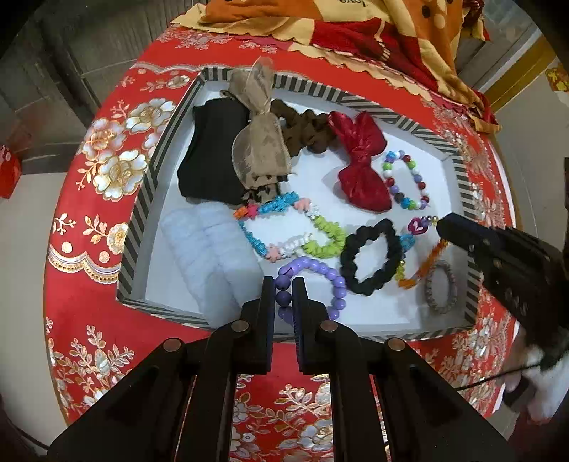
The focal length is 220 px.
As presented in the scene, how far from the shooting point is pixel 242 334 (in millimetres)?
76

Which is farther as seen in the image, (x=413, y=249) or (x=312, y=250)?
(x=413, y=249)

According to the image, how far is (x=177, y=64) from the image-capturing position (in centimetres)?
21.1

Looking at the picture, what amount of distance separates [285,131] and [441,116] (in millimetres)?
336

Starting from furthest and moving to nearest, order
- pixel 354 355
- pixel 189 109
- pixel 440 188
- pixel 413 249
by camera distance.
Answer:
pixel 440 188
pixel 413 249
pixel 189 109
pixel 354 355

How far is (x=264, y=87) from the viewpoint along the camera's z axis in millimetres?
154

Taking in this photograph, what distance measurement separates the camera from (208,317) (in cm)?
11.6

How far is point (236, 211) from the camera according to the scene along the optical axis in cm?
16.4

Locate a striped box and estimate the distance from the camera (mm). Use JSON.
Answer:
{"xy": [141, 213], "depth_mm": 135}

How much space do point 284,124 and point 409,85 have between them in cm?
29.5

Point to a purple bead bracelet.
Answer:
(328, 273)

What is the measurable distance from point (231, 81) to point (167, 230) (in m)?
0.142

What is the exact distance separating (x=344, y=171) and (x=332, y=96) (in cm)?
9.5

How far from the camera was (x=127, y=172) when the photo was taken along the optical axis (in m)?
0.168

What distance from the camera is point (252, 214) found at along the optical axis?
16.9 centimetres

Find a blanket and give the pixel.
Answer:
[373,32]

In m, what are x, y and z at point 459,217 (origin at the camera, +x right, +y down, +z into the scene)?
(0.149, -0.012, 0.139)

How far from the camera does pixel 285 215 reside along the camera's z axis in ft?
0.591

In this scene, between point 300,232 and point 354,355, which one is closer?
point 354,355

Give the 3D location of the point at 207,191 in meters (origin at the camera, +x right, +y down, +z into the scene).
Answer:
(-0.053, -0.029, 0.150)
